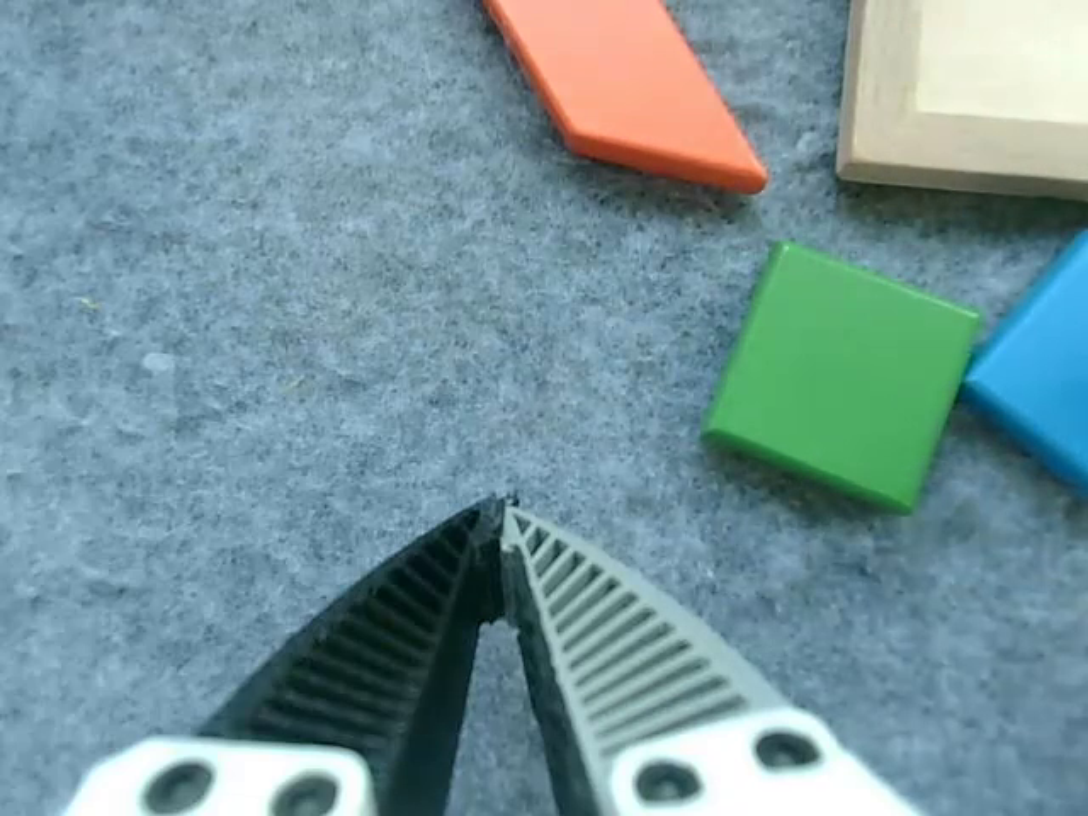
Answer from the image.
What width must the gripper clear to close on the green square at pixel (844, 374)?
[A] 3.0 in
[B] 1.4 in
[B] 1.4 in

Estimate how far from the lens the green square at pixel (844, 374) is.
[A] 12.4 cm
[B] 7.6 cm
[A] 12.4 cm

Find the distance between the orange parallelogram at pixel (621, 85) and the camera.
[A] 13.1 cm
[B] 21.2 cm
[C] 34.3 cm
[A] 13.1 cm

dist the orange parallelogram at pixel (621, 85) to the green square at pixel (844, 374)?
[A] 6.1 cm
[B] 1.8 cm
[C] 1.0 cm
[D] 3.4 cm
[A] 6.1 cm

